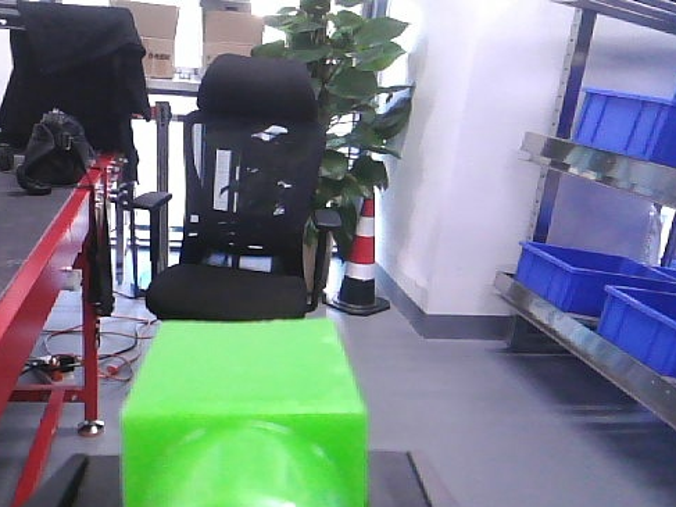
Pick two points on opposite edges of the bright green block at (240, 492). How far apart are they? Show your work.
Real size ≈ 3.2 cm
Opposite edges: (122, 492), (367, 492)
Size in pixels = 367 − 122 = 245 px
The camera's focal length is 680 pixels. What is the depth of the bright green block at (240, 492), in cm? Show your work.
Distance from the camera = focal length × real size ÷ size in pixels = 680 × 3.2 ÷ 245 = 8.9 cm
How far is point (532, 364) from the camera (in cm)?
261.7
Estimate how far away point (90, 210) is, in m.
1.734
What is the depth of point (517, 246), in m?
2.630
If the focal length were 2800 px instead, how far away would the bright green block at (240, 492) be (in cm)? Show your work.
Distance from the camera = focal length × real size ÷ size in pixels = 2800 × 3.2 ÷ 245 = 36.6 cm
